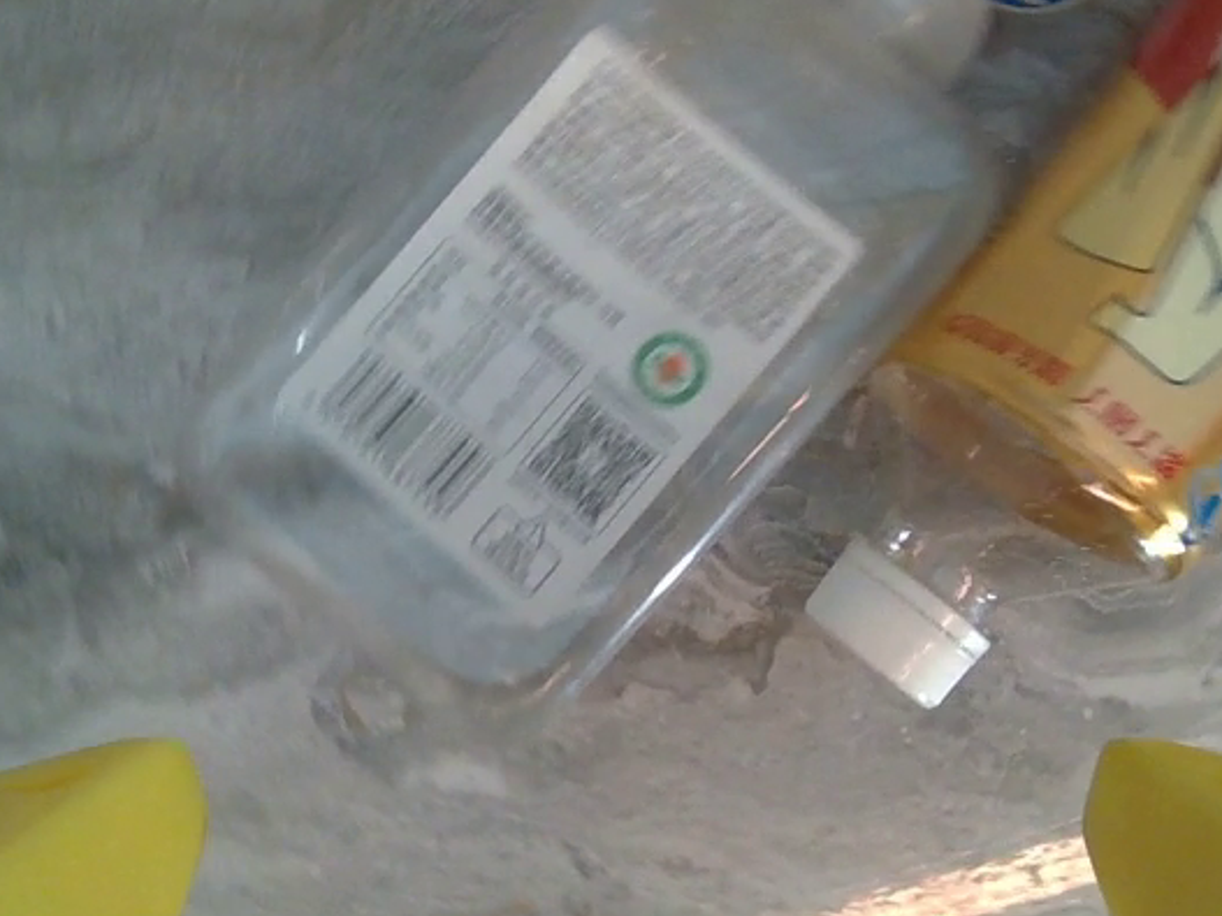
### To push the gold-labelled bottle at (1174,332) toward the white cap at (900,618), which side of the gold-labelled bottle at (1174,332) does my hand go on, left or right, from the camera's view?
Right

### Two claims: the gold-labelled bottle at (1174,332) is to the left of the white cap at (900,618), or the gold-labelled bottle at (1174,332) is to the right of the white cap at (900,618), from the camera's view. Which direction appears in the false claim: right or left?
Left

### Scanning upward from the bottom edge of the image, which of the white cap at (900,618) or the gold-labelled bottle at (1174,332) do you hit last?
The gold-labelled bottle

